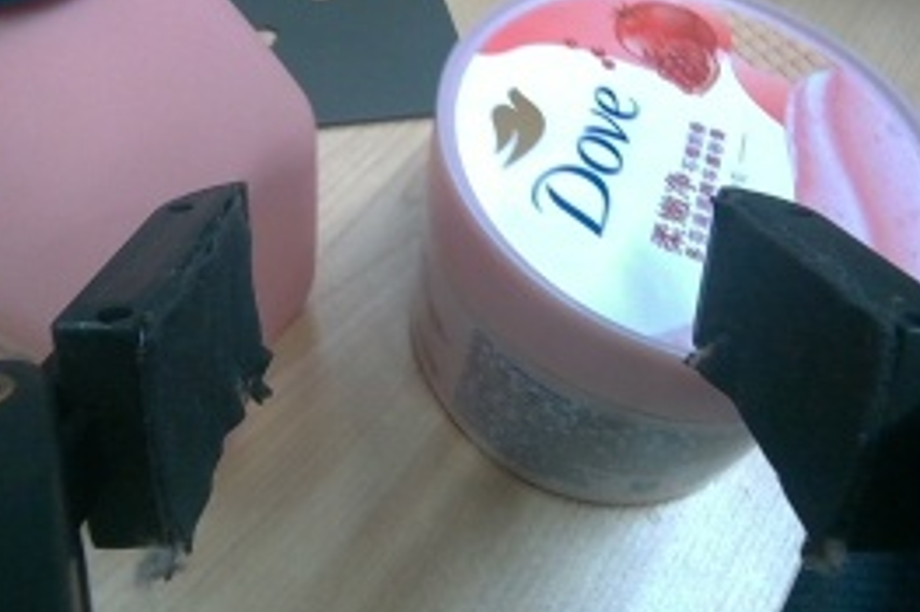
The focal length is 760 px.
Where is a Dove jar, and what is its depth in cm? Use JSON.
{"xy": [641, 92], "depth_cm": 14.7}
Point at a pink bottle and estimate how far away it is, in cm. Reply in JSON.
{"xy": [47, 85], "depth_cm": 9.5}
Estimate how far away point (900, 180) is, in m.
0.14
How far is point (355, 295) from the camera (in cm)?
19.6
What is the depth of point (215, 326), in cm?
8.4
